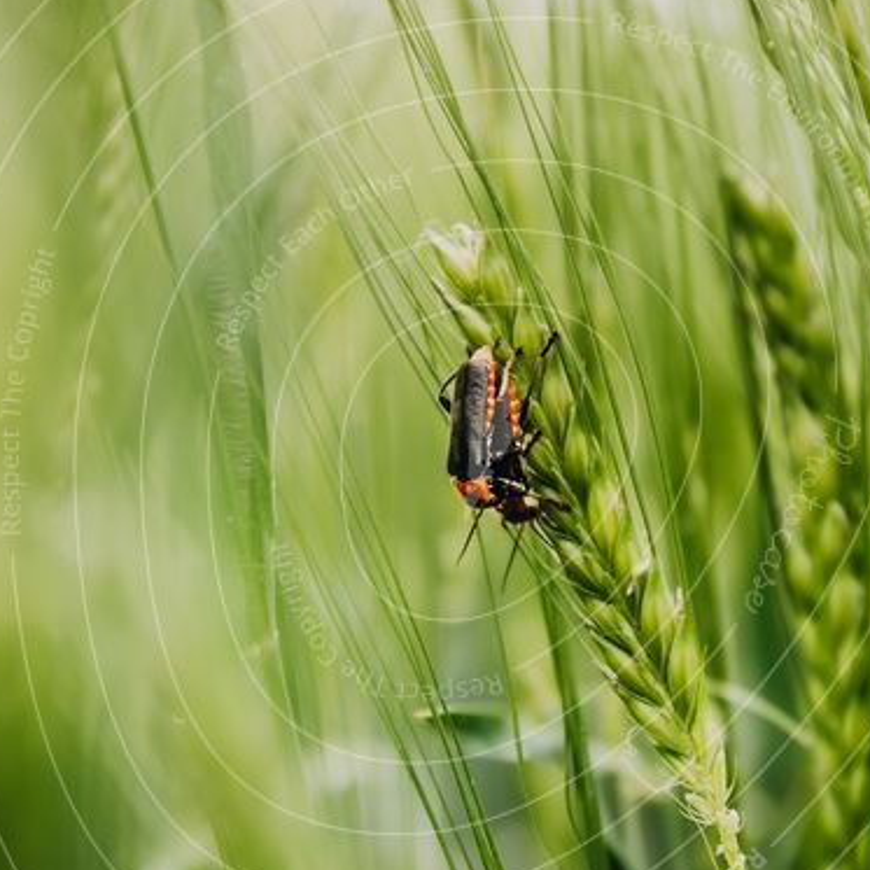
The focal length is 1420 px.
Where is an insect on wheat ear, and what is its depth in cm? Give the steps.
Location: (490, 437)
Edge pixels: (483, 346), (502, 521)
Size in the image = √((502 - 483)² + (521 - 346)²) = 176 px
Physical size ≈ 1.3 cm
Distance from the camera = focal length × physical size / size in the image = 1420 × 1.3 / 176 = 10.5 cm
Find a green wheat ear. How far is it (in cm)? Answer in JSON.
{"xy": [819, 563], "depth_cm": 11.0}
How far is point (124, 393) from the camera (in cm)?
11.2
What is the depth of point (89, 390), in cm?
11.2
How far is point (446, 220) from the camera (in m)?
0.111
